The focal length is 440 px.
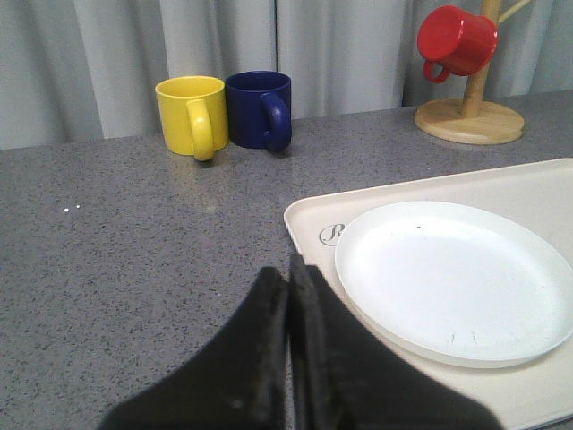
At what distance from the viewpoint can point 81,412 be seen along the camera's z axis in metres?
0.276

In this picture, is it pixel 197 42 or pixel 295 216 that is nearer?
pixel 295 216

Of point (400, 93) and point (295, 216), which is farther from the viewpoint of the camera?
point (400, 93)

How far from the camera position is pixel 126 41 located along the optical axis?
57.8 centimetres

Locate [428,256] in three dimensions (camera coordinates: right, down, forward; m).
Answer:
(0.125, 0.055, 0.391)

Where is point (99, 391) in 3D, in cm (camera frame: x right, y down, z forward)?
(-12.2, 12.8, 28.8)

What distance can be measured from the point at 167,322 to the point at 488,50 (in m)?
0.474

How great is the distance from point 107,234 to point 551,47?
744mm

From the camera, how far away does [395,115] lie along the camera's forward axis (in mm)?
677

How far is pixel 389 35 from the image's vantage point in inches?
24.91

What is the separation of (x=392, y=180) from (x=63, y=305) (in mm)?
356

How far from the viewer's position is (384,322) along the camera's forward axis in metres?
0.328

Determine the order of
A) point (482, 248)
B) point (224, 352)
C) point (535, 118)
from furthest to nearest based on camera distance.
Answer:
point (535, 118)
point (482, 248)
point (224, 352)

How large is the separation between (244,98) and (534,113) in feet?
1.459

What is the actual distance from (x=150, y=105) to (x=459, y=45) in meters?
0.417

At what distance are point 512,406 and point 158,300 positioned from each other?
0.852ft

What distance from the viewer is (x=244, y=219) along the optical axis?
448 millimetres

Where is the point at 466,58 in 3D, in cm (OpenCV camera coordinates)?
(21.6, -16.4, 53.1)

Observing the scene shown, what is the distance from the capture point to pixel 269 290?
0.103 metres

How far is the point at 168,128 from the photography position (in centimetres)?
56.5

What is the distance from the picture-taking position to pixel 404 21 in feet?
2.069

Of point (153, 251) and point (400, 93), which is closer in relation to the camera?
point (153, 251)

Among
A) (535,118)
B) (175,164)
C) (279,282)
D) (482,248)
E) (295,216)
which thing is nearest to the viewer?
(279,282)
